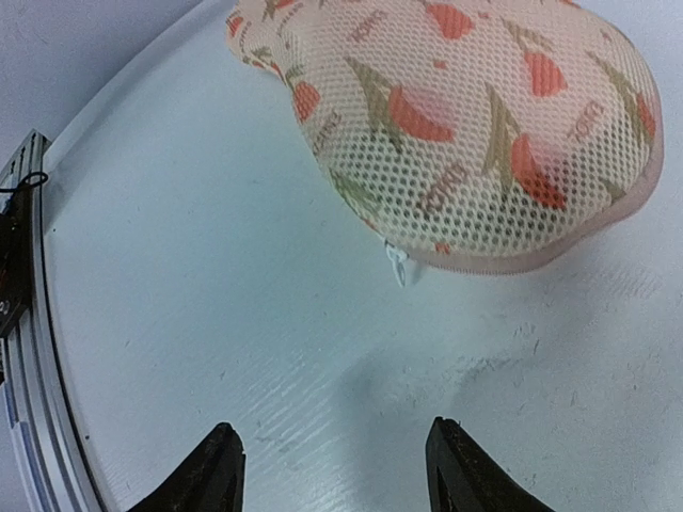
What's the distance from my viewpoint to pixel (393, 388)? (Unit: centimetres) Pixel (393, 388) sits about 14.7 centimetres away.
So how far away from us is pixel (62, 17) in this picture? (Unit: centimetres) Maybe 29.7 centimetres.
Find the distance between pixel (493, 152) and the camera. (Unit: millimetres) 110 millimetres.
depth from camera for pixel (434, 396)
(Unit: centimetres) I'd say 14.0 centimetres.
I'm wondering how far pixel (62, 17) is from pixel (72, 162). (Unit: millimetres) It comes to 196 millimetres.
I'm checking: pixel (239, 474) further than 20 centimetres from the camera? No
